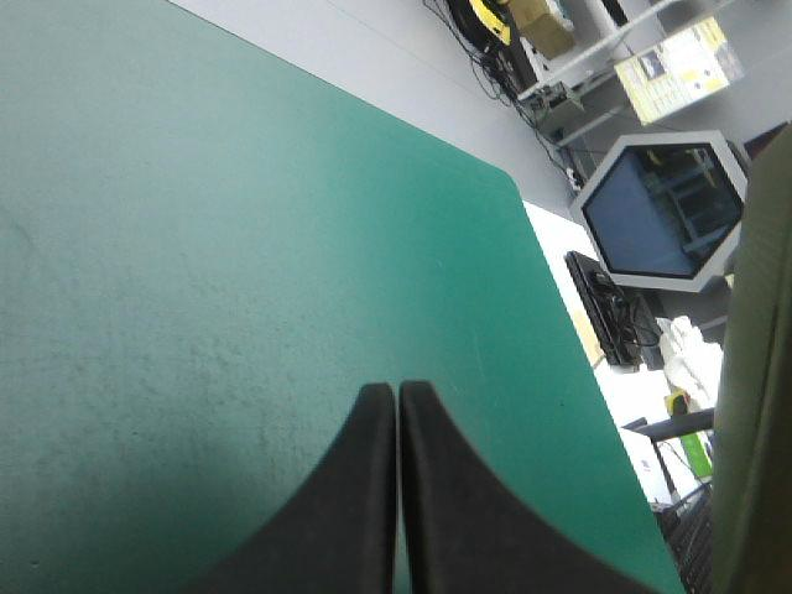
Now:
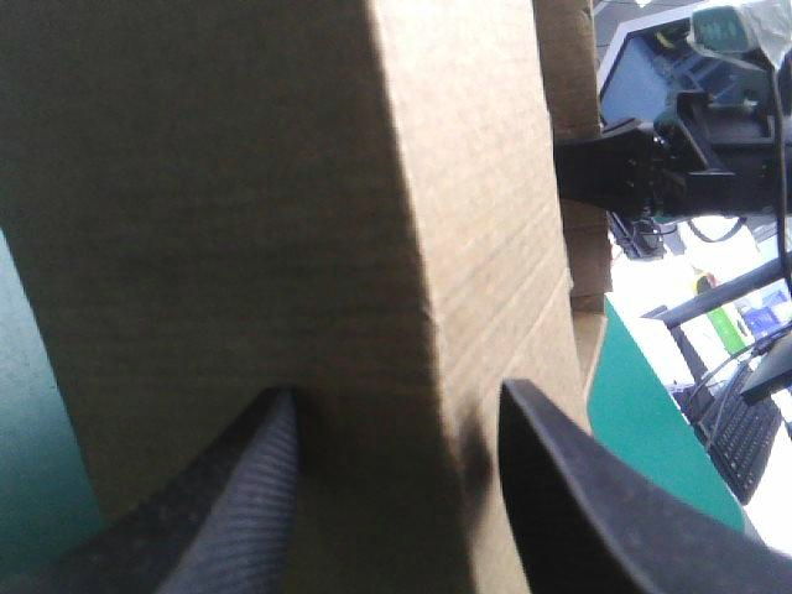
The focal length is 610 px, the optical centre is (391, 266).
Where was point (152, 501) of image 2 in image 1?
on the gripper
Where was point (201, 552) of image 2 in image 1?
on the gripper
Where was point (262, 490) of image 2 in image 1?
on the gripper
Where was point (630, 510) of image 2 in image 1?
on the gripper
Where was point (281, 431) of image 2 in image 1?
on the gripper
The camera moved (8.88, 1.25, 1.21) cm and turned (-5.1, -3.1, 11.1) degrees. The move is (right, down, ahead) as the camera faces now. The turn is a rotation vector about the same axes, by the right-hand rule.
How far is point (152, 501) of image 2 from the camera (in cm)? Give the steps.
Match in image 1: it moves with the camera, so can't triangulate
Depth ≈ 7.8 cm
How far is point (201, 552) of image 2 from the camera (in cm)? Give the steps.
Match in image 1: it moves with the camera, so can't triangulate
Depth ≈ 6.7 cm
